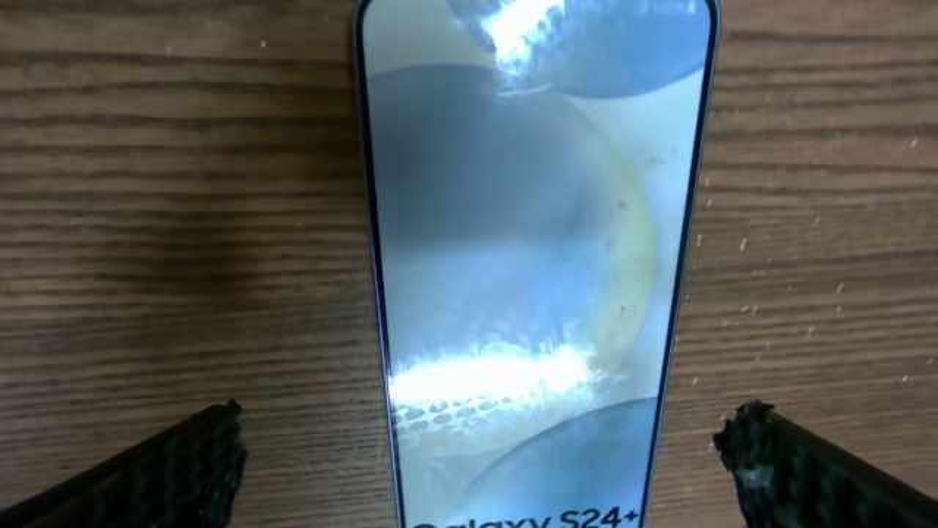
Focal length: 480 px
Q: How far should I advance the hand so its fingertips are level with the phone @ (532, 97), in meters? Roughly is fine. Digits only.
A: 0.04
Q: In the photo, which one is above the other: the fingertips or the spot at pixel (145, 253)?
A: the spot at pixel (145, 253)
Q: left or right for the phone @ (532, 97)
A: right
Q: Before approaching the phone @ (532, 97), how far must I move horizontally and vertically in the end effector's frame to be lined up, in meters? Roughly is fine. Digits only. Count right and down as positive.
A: 0.01, -0.06
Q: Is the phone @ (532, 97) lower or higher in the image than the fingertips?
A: higher
